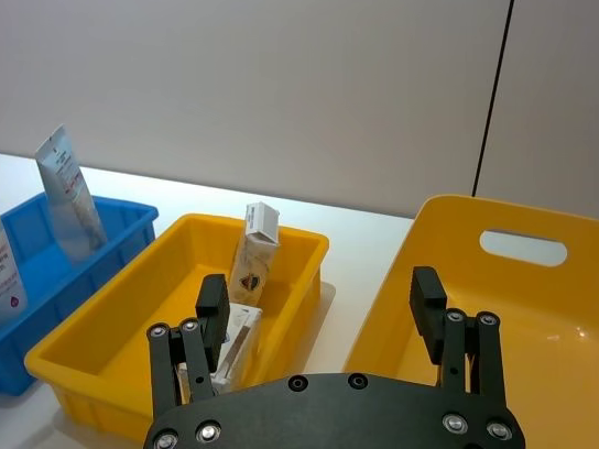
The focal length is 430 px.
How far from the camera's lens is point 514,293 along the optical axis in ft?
1.513

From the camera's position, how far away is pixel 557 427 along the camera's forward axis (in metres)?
0.351

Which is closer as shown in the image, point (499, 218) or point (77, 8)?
point (499, 218)

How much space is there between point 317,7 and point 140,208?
332mm

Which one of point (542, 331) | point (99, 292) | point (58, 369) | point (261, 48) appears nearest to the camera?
point (58, 369)

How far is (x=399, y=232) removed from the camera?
604mm

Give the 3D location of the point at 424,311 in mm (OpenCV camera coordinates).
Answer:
(47, 33, 164)

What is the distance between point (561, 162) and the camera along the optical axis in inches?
21.30

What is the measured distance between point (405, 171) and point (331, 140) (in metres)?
0.114

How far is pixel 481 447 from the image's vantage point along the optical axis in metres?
0.102

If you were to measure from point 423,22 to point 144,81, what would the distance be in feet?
1.374

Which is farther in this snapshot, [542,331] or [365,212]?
[365,212]

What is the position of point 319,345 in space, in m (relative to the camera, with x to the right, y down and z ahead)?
(0.020, 0.120, 0.433)

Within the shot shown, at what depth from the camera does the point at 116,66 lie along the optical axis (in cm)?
66.7

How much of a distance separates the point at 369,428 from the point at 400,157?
53.5 cm

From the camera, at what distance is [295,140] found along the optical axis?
0.643 meters

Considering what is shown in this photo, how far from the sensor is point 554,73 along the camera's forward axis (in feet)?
1.608

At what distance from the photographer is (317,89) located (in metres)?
0.592

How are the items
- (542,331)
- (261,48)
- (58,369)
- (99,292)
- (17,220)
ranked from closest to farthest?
(58,369) → (99,292) → (542,331) → (17,220) → (261,48)

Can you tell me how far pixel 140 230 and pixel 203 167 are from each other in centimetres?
24.4

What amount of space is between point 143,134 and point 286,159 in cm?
25.2

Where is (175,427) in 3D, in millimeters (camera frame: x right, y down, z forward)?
(-32, 52, 111)

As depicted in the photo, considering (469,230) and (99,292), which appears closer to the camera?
(99,292)
